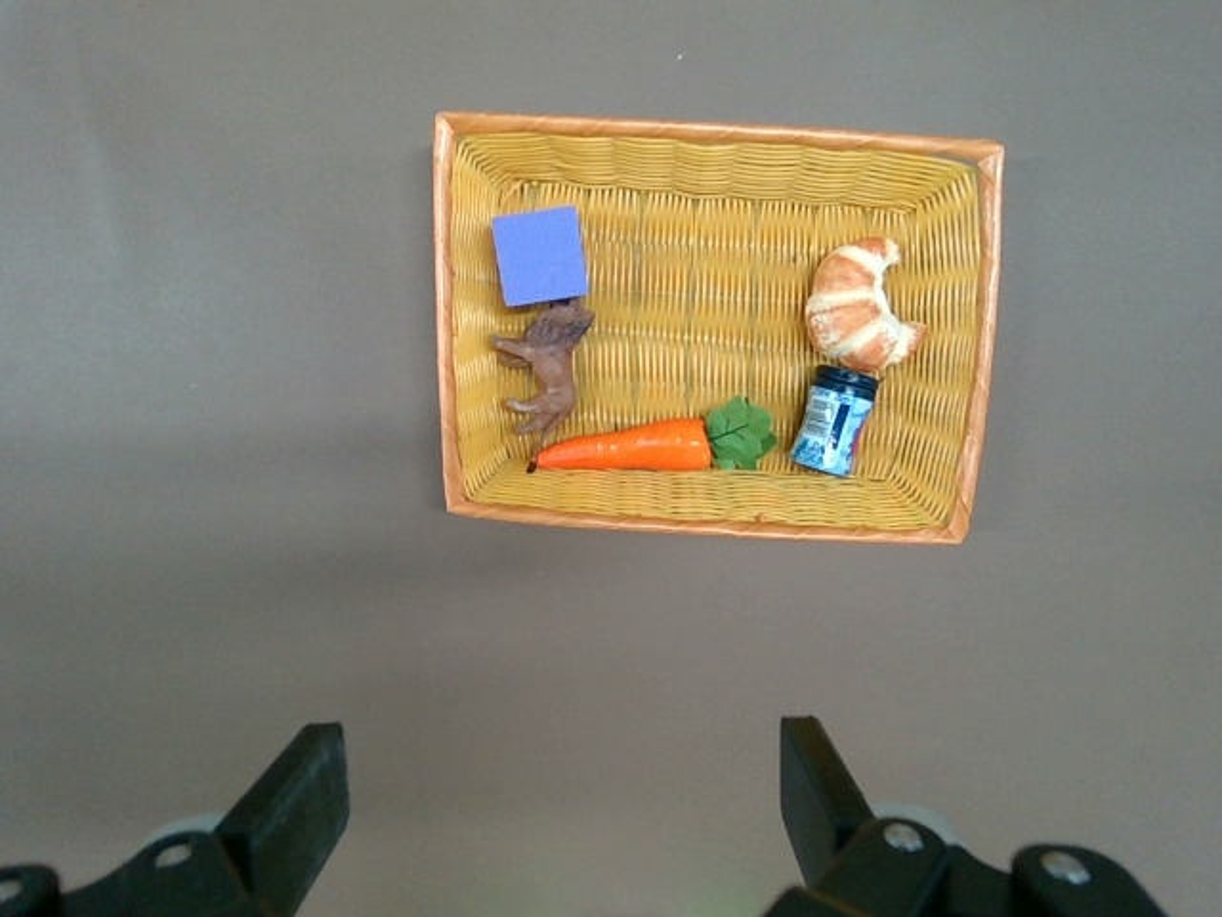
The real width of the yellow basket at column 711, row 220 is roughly 393 millimetres.
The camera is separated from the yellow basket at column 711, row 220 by 565 millimetres.
